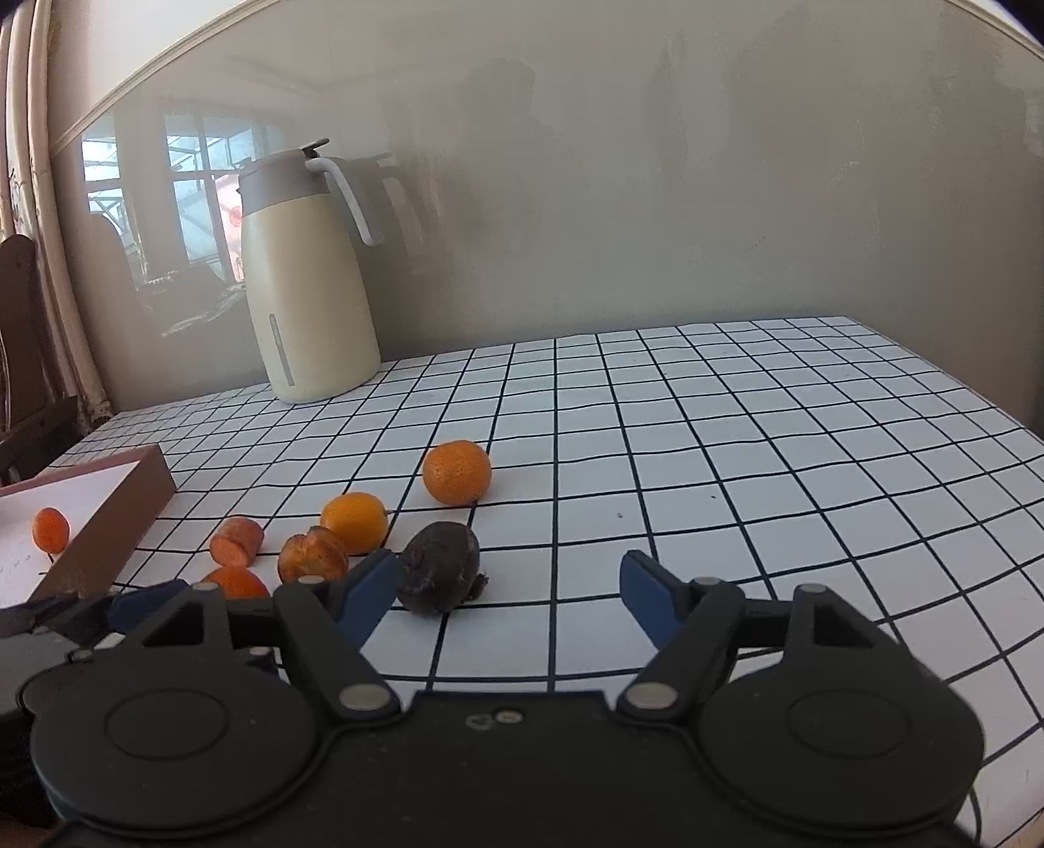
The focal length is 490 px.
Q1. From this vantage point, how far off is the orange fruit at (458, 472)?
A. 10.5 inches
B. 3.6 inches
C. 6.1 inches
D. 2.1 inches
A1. A

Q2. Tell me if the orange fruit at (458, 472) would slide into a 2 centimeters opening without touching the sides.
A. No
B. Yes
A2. A

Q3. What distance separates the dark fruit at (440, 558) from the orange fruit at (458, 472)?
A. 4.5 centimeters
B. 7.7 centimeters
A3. B

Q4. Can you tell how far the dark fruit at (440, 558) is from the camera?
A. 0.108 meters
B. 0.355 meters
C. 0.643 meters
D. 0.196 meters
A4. D

